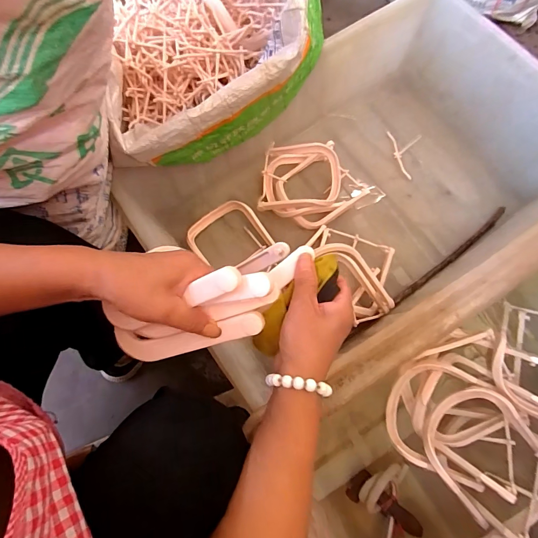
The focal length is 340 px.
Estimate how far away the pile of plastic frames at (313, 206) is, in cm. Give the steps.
Opposite edges: (260, 195), (385, 195)
True span ≈ 31.0 cm
Span in pixels = 385 - 260 = 125 px
Distance from the camera = focal length · true span / span in pixels = 340 · 31.0 / 125 = 84.3 cm
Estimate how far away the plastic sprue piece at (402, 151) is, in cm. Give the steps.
Opposite edges: (387, 130), (410, 180)
True span ≈ 13.9 cm
Span in pixels = √((410 - 387)² + (180 - 130)²) = 55 px
Distance from the camera = focal length · true span / span in pixels = 340 · 13.9 / 55 = 85.9 cm
